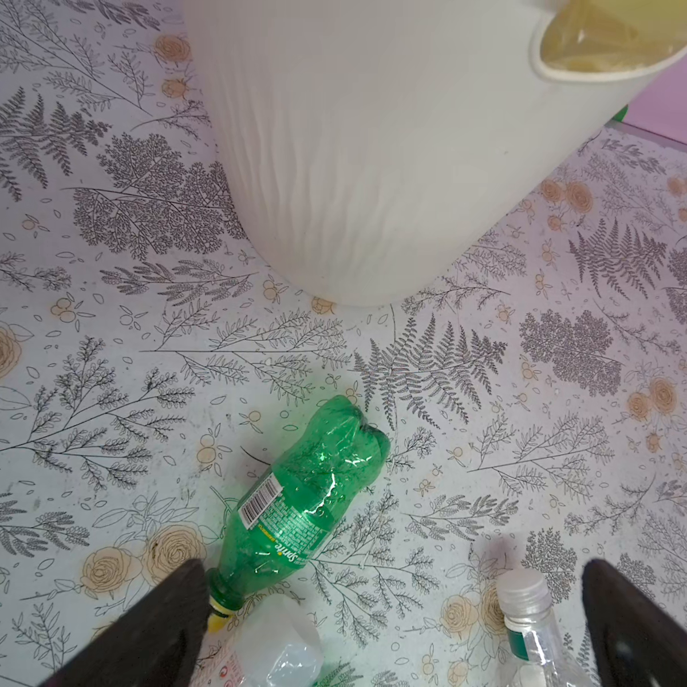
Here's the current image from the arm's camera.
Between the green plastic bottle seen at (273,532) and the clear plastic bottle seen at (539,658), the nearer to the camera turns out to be the green plastic bottle.
